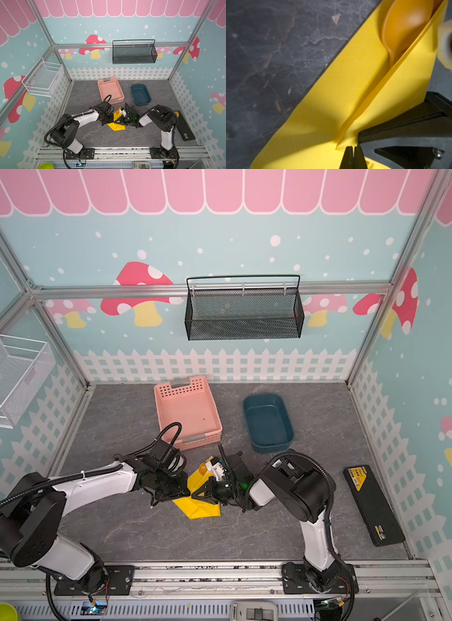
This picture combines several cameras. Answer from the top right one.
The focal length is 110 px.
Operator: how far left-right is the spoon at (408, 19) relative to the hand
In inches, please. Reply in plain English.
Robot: The side-to-side move that centers the gripper on the spoon at (408, 19) is 1.7 inches right.
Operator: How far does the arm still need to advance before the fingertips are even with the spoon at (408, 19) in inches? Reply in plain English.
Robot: Only counting the approach direction, the spoon at (408, 19) is forward of the fingertip plane by 1.5 inches.
